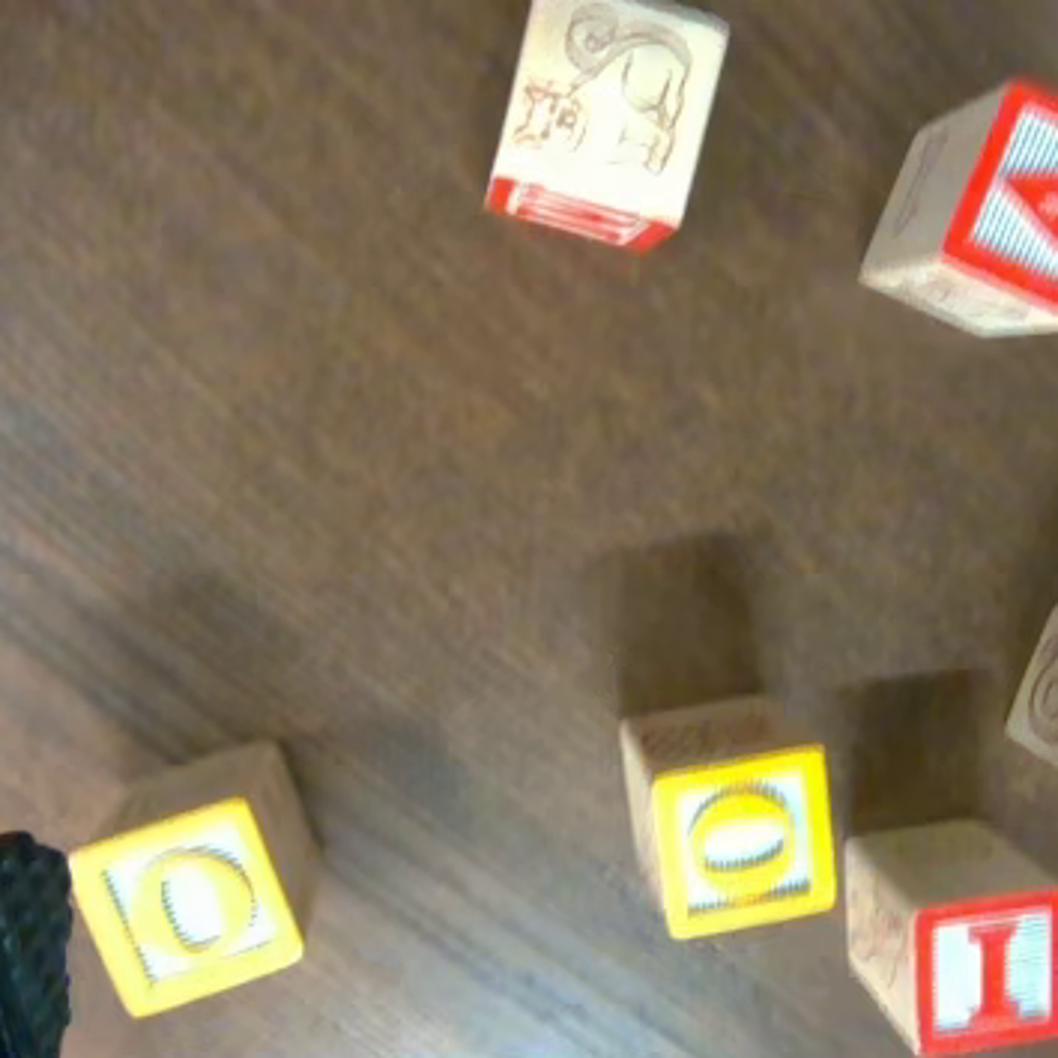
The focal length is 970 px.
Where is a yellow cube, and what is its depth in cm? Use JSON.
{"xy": [727, 781], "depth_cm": 16.5}
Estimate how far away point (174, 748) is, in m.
0.19
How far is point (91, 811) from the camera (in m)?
0.19
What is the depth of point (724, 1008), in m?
0.21
